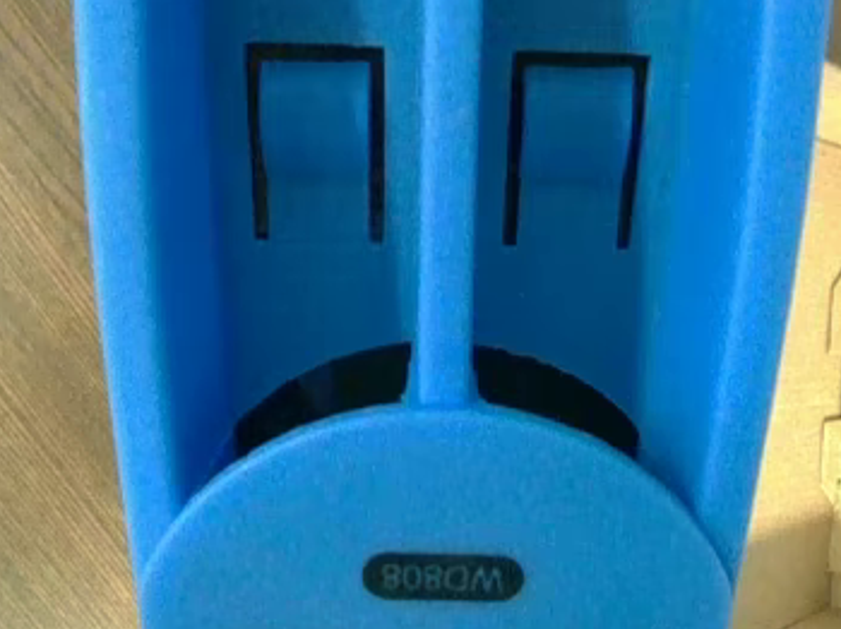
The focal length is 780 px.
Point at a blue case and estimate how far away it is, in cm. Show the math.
Position in the image: (448, 188)
Edges: (114, 416), (765, 416)
Apparent size = 765 − 114 = 651 px
True size ≈ 5.4 cm
Distance from the camera = focal length × true size / apparent size = 780 × 5.4 / 651 = 6.5 cm
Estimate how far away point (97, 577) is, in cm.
32.1
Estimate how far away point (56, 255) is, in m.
0.31
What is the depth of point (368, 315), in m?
0.07
